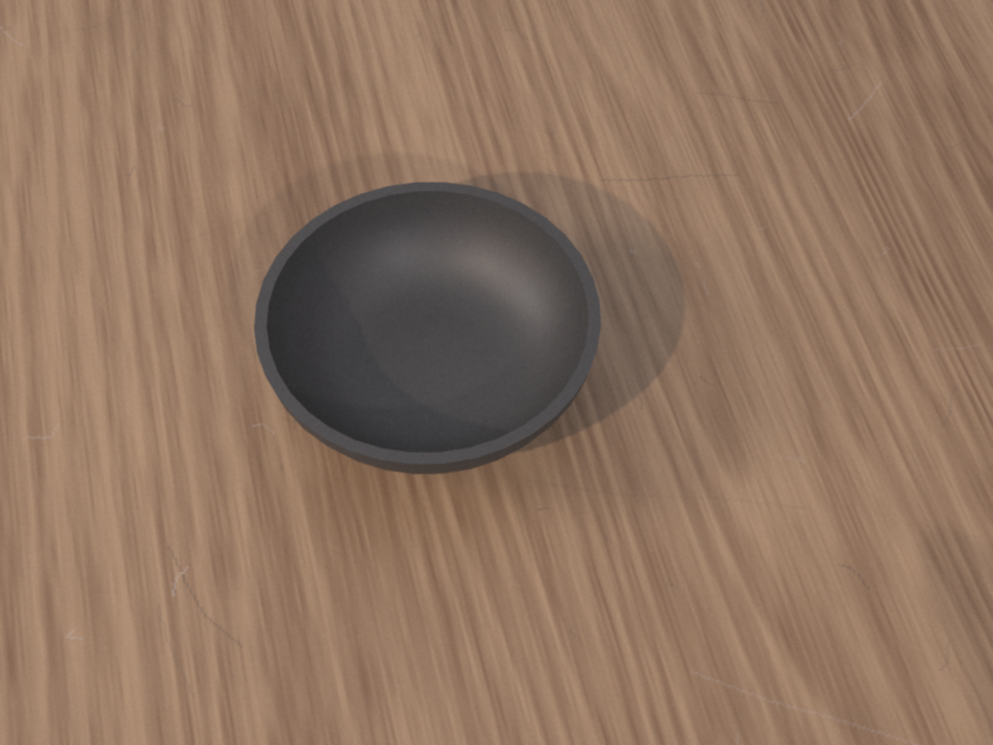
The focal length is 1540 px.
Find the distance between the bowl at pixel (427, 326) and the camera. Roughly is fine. approx. 0.39 metres
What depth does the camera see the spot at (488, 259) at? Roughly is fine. approx. 0.39 metres
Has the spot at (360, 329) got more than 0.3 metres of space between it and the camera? yes
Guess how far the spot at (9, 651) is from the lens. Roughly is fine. approx. 0.35 metres
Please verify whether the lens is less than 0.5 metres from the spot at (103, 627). yes
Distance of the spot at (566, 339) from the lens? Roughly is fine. approx. 0.38 metres
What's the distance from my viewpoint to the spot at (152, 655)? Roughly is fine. approx. 0.35 metres
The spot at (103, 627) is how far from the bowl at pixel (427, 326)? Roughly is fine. approx. 0.11 metres
